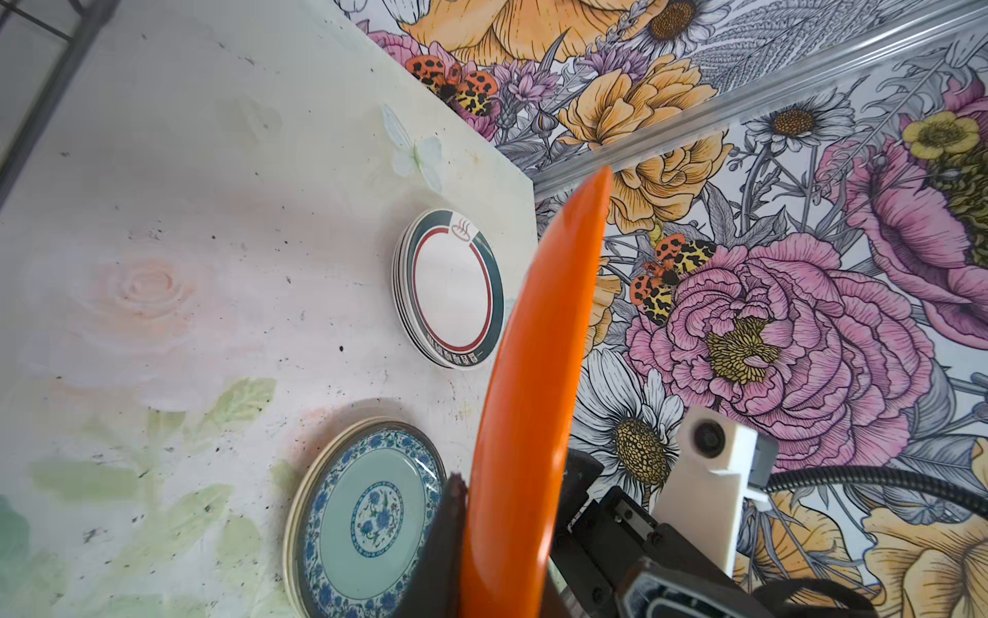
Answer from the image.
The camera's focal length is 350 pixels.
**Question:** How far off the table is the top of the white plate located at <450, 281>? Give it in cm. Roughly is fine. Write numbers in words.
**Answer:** four centimetres

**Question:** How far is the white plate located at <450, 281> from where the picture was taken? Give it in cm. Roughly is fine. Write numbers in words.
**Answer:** forty-two centimetres

